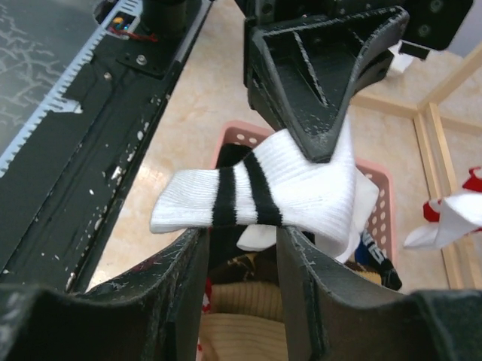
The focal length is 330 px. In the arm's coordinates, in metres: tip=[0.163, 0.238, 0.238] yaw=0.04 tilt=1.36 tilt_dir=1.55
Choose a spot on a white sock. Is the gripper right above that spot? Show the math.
White sock: at (279, 189)
Spot straight below the gripper: (243, 227)
Error right in the image ≈ 0.017 m
Error up in the image ≈ 0.019 m
Image right, in the arm's axes = (cos(yaw), sin(yaw)) = (cos(0.04), sin(0.04)) = (0.999, 0.040)
Image up, in the arm's axes = (-sin(yaw), cos(yaw)) = (-0.040, 0.999)
Move = error right × image right + error up × image up = 0.017 × (0.999, 0.040) + 0.019 × (-0.040, 0.999) = (0.016, 0.020) m
Target = tip + move = (0.163, 0.238) + (0.016, 0.020) = (0.179, 0.258) m
Distance to move = √(0.016² + 0.020²) = 0.026 m
Lined up (within 0.02 m)? 0.026 ≥ 0.02, so no
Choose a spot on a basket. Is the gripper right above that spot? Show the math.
Basket: at (241, 133)
Spot straight below the gripper: (243, 227)
Error right in the image ≈ 0.036 m
Error up in the image ≈ 0.168 m
Image right, in the arm's axes = (cos(yaw), sin(yaw)) = (cos(0.04), sin(0.04)) = (0.999, 0.040)
Image up, in the arm's axes = (-sin(yaw), cos(yaw)) = (-0.040, 0.999)
Move = error right × image right + error up × image up = 0.036 × (0.999, 0.040) + 0.168 × (-0.040, 0.999) = (0.029, 0.169) m
Target = tip + move = (0.163, 0.238) + (0.029, 0.169) = (0.192, 0.407) m
Distance to move = √(0.029² + 0.169²) = 0.171 m
Lined up (within 0.02 m)? 0.171 ≥ 0.02, so no
